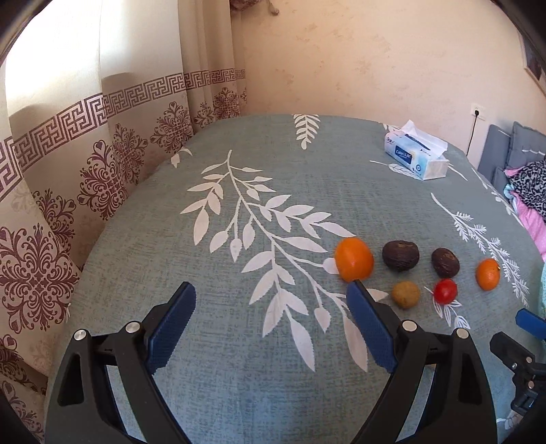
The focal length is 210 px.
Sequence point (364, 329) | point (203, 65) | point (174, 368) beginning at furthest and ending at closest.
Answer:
point (203, 65), point (174, 368), point (364, 329)

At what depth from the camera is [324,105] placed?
95.9 cm

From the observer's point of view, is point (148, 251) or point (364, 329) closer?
point (364, 329)

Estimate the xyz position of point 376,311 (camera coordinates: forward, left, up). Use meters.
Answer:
(0.079, -0.047, -0.038)

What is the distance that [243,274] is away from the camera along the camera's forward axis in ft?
0.643

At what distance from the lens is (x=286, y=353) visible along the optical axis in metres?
0.140

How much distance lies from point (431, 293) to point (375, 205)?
144 millimetres

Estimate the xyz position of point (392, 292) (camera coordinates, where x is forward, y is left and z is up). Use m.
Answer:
(0.162, -0.112, -0.061)

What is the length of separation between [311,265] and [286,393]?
12.2 centimetres

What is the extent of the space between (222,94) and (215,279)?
695mm

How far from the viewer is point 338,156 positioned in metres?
0.363

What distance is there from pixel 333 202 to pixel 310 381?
8.39 inches

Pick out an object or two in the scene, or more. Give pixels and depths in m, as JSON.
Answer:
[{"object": "small orange", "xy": [353, 260], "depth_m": 0.170}]

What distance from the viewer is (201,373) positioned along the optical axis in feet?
0.406

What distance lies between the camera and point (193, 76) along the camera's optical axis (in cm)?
43.0

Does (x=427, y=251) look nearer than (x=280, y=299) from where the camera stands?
No

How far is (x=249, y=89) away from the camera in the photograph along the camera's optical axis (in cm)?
94.3

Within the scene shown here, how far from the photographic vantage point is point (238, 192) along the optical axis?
11.31 inches
